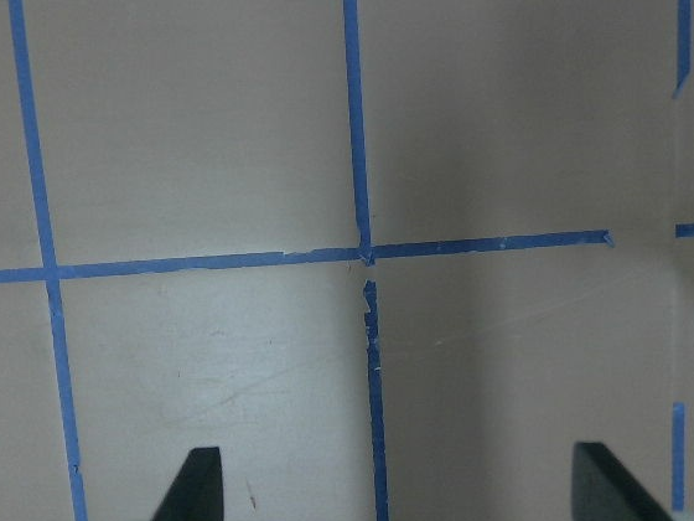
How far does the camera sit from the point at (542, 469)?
roughly 0.463 meters
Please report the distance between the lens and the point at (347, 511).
roughly 0.466 meters
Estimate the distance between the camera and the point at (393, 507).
roughly 0.466 meters
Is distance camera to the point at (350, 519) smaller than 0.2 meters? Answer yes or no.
no
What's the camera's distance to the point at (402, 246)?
roughly 0.436 meters
